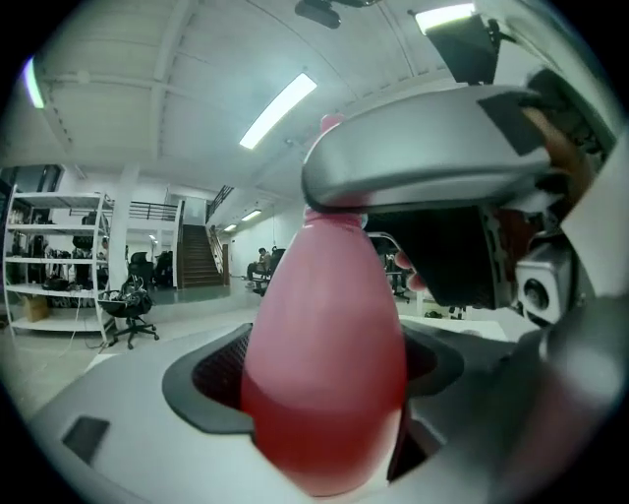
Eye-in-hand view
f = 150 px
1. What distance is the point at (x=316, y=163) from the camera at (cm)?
approx. 5.4 centimetres
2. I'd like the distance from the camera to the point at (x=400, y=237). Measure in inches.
approx. 3.2 inches
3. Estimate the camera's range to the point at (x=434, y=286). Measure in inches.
approx. 3.3 inches
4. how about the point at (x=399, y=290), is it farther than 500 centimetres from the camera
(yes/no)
no
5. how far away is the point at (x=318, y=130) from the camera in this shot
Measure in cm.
approx. 183.3 centimetres
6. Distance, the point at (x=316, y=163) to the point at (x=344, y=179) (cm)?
approx. 1.6 centimetres
